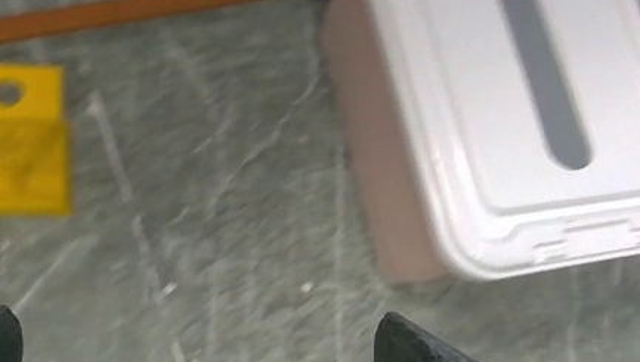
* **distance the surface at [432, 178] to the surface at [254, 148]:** 0.18 metres.
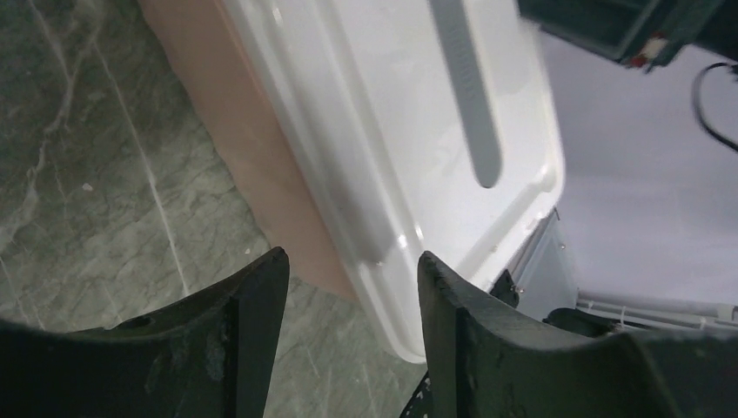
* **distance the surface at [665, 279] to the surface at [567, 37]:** 0.57 metres.
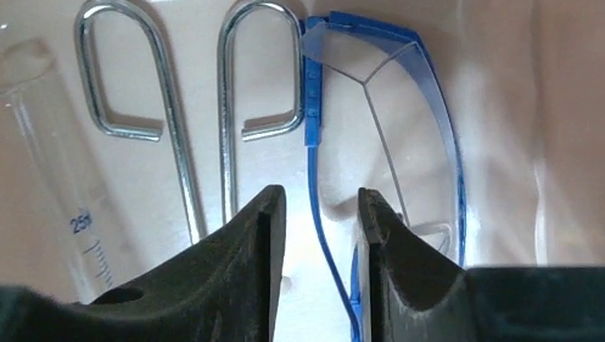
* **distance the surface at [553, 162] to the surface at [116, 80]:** 0.16 metres.
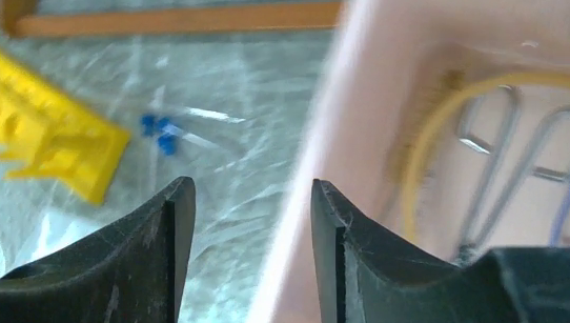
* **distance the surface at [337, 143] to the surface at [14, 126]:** 0.29 metres.
